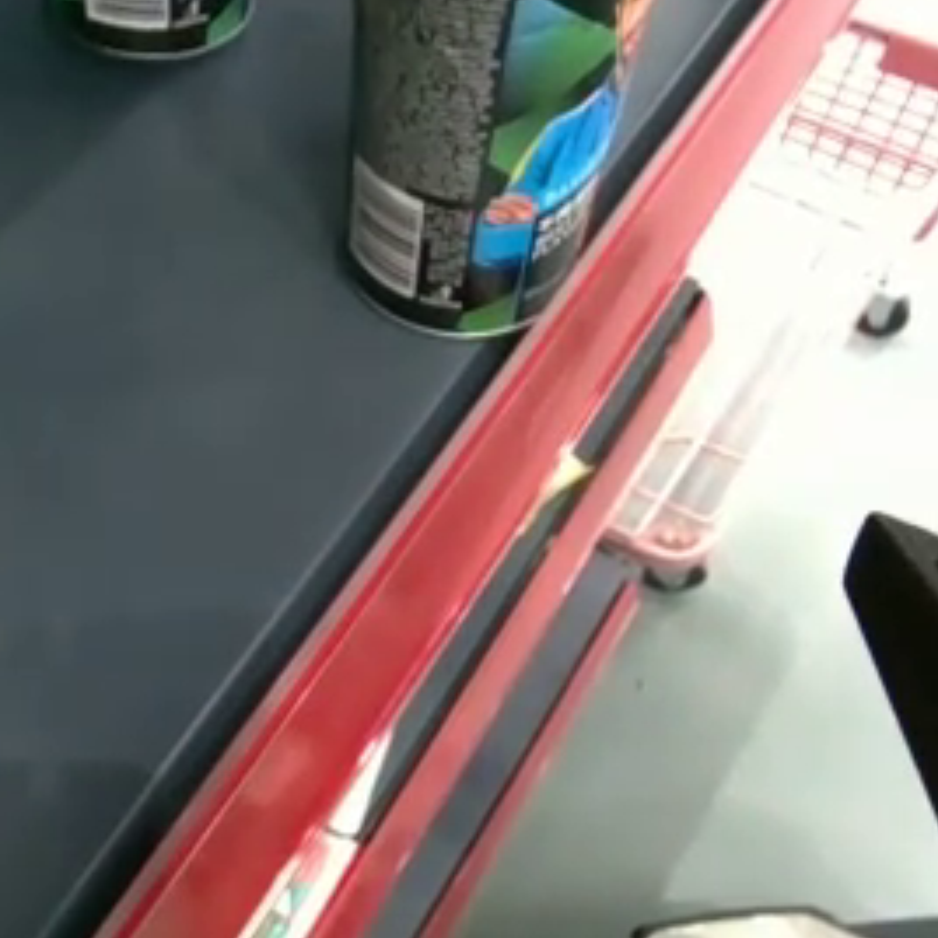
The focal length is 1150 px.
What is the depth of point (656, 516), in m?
1.236
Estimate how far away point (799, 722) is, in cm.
125.5
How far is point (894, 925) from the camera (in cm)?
96.3
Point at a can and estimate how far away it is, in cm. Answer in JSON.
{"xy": [495, 33], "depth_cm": 23.4}
